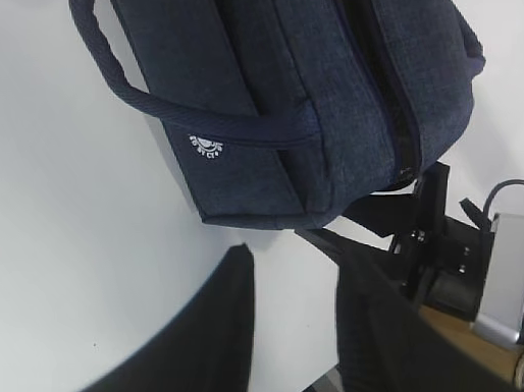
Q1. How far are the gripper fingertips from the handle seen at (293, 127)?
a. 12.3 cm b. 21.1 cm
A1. a

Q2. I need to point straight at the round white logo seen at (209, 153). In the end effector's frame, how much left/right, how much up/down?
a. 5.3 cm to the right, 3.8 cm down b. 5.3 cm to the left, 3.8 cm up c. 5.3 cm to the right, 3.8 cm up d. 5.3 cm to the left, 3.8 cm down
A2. d

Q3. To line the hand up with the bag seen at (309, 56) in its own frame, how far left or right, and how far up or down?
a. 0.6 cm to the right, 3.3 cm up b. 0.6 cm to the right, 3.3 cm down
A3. a

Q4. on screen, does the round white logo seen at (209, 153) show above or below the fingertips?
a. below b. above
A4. b

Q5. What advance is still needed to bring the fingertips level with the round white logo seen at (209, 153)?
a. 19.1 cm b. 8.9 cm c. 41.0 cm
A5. a

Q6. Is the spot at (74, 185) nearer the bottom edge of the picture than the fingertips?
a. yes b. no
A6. b

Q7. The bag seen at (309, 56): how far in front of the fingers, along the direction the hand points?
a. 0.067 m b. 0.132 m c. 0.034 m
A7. b

